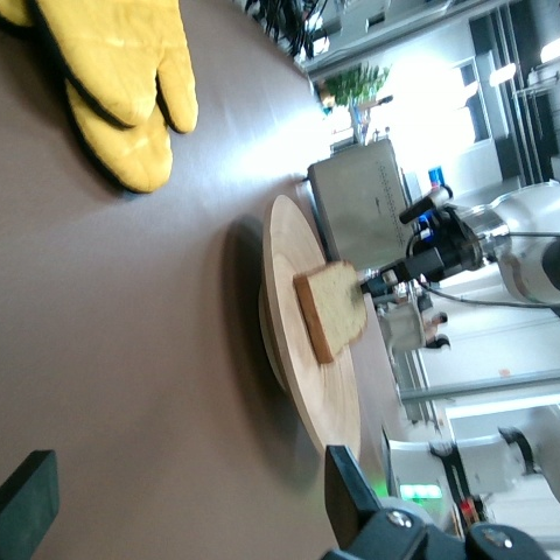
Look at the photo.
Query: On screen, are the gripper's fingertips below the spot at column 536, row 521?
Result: No.
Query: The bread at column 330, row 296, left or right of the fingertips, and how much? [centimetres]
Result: 14.4 centimetres right, more or less.
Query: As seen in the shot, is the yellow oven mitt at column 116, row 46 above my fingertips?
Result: Yes.
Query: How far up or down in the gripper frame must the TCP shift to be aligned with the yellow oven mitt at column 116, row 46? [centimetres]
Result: Move the gripper 18.7 centimetres up.
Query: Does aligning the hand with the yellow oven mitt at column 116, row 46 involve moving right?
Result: No
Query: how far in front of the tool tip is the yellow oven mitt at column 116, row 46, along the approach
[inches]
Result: About 4.0 inches, forward only.
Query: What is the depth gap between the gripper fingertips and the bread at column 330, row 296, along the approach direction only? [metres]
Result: Roughly 0.398 metres.
